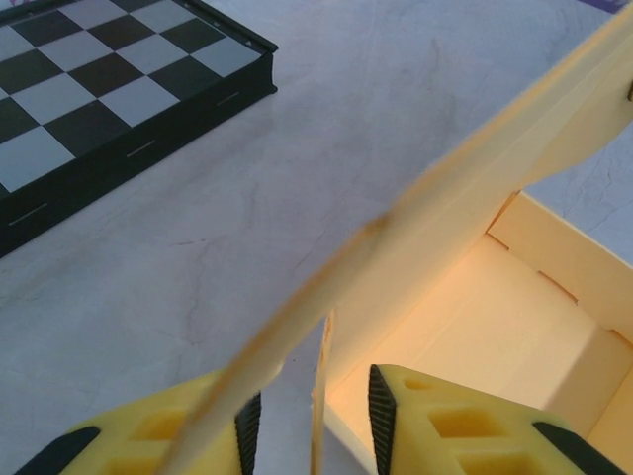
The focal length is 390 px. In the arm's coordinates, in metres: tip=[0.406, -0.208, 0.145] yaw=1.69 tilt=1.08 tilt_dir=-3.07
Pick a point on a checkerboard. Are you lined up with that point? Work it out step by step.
Checkerboard: at (91, 68)
Spot straight below the gripper: (294, 454)
Gap right in the picture ≈ -0.155 m
Gap up in the picture ≈ 0.243 m
Picture right, in the arm's axes = (cos(yaw), sin(yaw)) = (cos(1.69), sin(1.69)) = (-0.119, 0.993)
Picture up, in the arm's axes = (-sin(yaw), cos(yaw)) = (-0.993, -0.119)
Move = gap right * picture right + gap up * picture up = -0.155 * (-0.119, 0.993) + 0.243 * (-0.993, -0.119) = (-0.223, -0.183) m
Target = tip + move = (0.406, -0.208) + (-0.223, -0.183) = (0.183, -0.391) m
Distance to move = sqrt((-0.223)^2 + (-0.183)^2) = 0.288 m
Lined up (within 0.02 m)? 0.288 >= 0.02, so no
